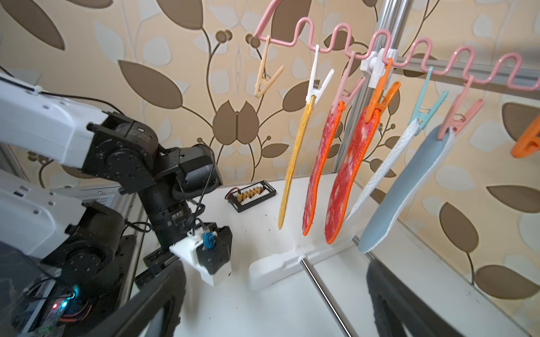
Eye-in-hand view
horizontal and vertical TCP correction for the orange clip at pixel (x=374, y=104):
right: 13 cm, up: 4 cm
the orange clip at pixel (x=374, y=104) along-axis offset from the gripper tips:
21 cm
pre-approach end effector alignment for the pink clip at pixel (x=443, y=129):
right: 22 cm, up: 1 cm
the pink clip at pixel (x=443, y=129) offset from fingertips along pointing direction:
19 cm
